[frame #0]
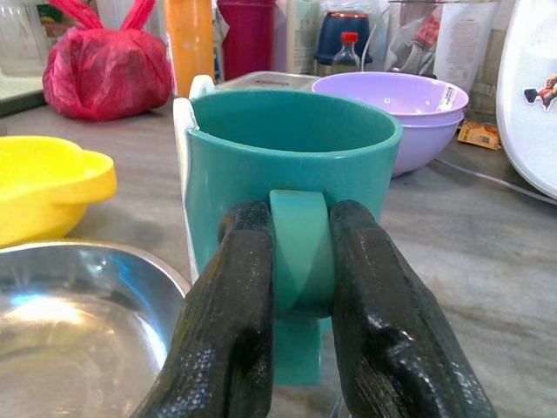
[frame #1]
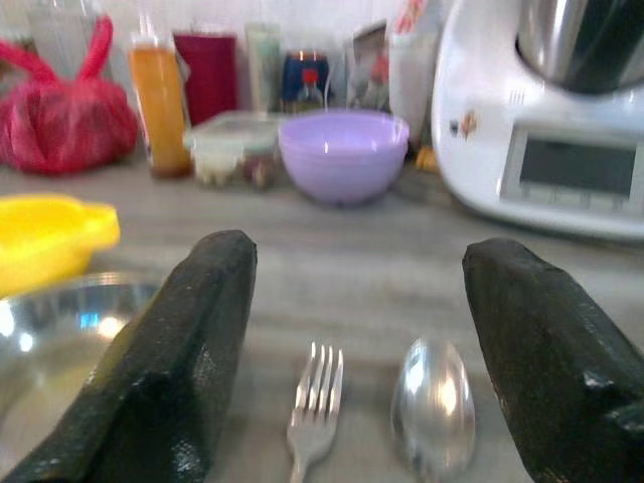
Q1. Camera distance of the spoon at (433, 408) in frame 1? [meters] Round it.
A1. 0.20 m

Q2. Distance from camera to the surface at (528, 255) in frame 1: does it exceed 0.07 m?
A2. Yes

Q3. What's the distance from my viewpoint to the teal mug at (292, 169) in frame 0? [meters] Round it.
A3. 0.10 m

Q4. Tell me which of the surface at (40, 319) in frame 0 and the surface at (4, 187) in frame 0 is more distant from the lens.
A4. The surface at (4, 187) in frame 0

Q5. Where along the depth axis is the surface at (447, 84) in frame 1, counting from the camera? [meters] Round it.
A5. 0.44 m

